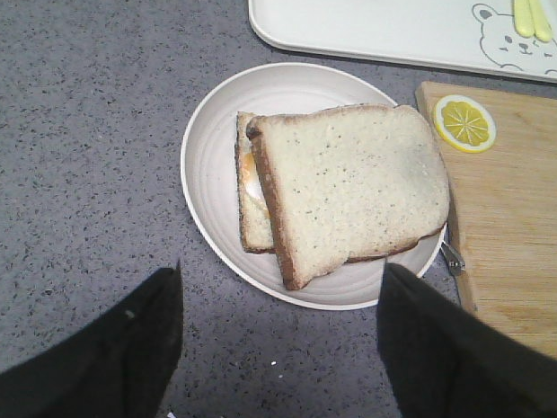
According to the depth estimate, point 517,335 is 31 centimeters from the camera.
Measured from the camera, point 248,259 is 30 centimeters away.
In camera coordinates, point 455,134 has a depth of 38 centimeters.
